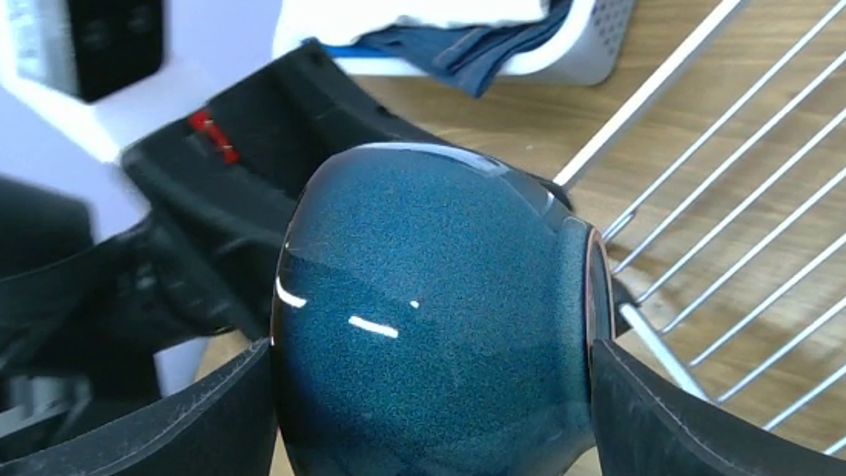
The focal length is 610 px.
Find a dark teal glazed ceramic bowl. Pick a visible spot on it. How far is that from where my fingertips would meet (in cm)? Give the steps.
Where the fingertips would meet: pixel (436, 355), depth ≈ 14.9 cm
Dark teal glazed ceramic bowl: pixel (442, 301), depth ≈ 13.0 cm
Ahead = object depth - fingertip depth = 13.0 - 14.9 = -1.9 cm
Right of the fingertips ≈ 0.2 cm
Down from the fingertips ≈ -1.4 cm
Distance = √(ahead² + right² + down²) = √((-1.9)² + 0.2² + (-1.4)²) = 2.4 cm
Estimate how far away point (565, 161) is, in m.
0.457
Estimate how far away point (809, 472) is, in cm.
6.8
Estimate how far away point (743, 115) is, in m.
0.379
